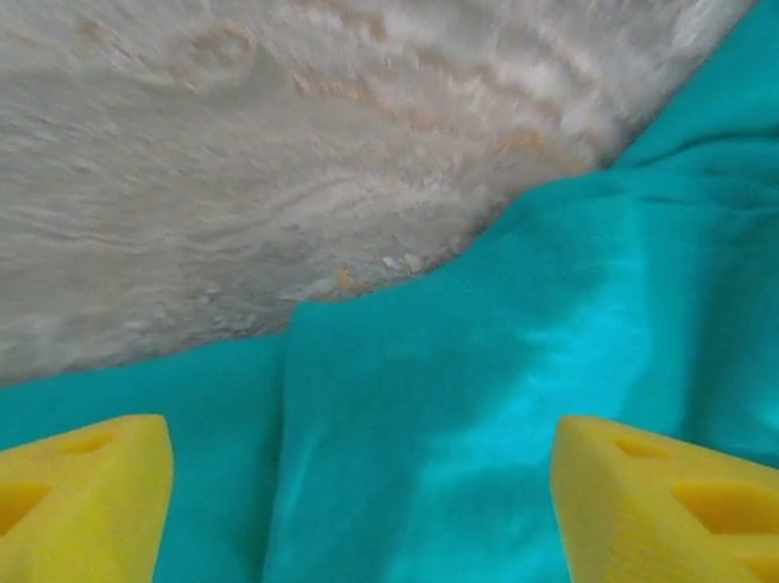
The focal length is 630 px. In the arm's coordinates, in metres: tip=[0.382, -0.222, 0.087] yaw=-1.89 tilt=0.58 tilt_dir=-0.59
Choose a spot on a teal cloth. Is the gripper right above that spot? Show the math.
Teal cloth: at (364, 453)
Spot straight below the gripper: (328, 402)
Gap right in the picture ≈ 0.007 m
Gap up in the picture ≈ -0.009 m
Picture right, in the arm's axes = (cos(yaw), sin(yaw)) = (cos(-1.89), sin(-1.89)) = (-0.314, -0.949)
Picture up, in the arm's axes = (-sin(yaw), cos(yaw)) = (0.949, -0.314)
Move = gap right × picture right + gap up × picture up = 0.007 × (-0.314, -0.949) + (-0.009) × (0.949, -0.314) = (-0.011, -0.004) m
Target = tip + move = (0.382, -0.222) + (-0.011, -0.004) = (0.371, -0.226) m
Length of the move = √((-0.011)² + (-0.004)²) = 0.012 m
Lined up (within 0.02 m)? 0.012 < 0.02, so yes
